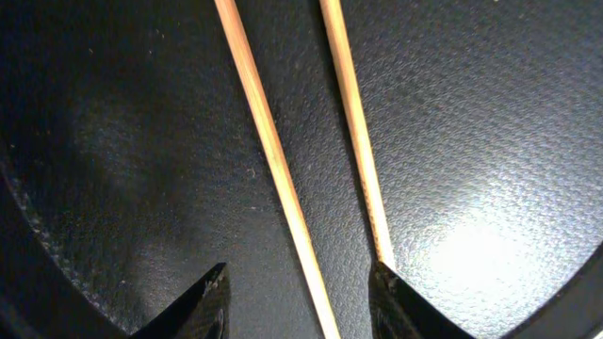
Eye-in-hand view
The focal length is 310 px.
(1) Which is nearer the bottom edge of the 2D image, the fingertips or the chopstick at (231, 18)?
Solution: The fingertips are nearer the bottom of the 2D image than the chopstick at (231, 18).
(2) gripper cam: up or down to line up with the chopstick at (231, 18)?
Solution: Looks like up.
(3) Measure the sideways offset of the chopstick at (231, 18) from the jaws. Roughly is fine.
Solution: 3 cm left.
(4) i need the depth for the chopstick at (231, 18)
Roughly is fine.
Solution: 12 cm or so.
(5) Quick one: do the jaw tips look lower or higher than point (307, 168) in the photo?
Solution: The jaw tips are lower in the photo.
